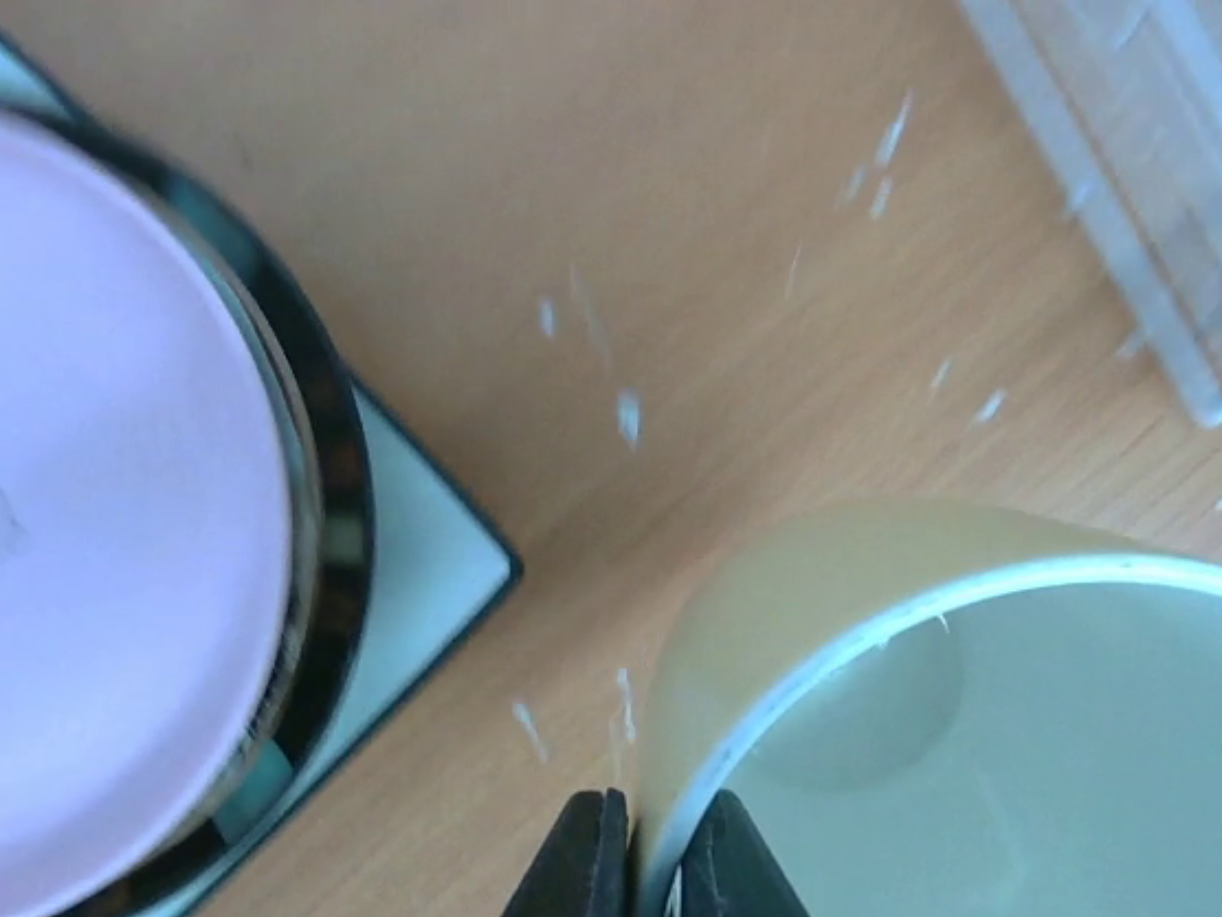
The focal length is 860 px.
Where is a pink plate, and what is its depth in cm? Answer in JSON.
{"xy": [119, 526], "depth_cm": 21.9}
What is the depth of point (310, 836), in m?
0.257
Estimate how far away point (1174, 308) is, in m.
0.259
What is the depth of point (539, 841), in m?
0.259
